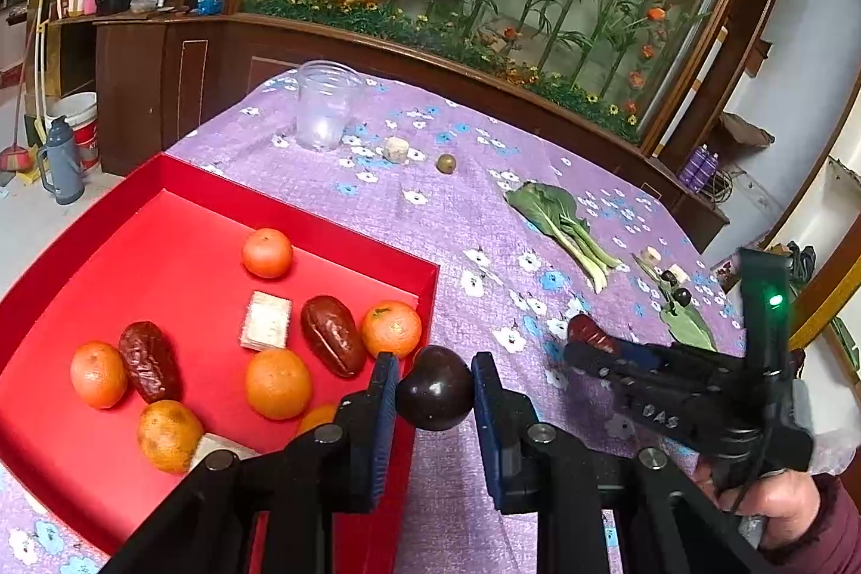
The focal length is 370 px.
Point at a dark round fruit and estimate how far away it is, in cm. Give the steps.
Location: (434, 396)
Edge pixels: (408, 373), (469, 411)
Apparent size = sqrt((469 - 408)^2 + (411 - 373)^2) = 72 px
Actual size: about 2.2 cm
Depth = focal length * actual size / apparent size = 370 * 2.2 / 72 = 11.3 cm
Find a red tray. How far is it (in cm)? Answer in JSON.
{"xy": [156, 254], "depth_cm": 19.1}
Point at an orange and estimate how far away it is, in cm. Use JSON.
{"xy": [275, 377], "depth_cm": 15.1}
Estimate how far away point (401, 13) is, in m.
1.090
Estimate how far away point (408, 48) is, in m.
1.124
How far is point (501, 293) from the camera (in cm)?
30.6
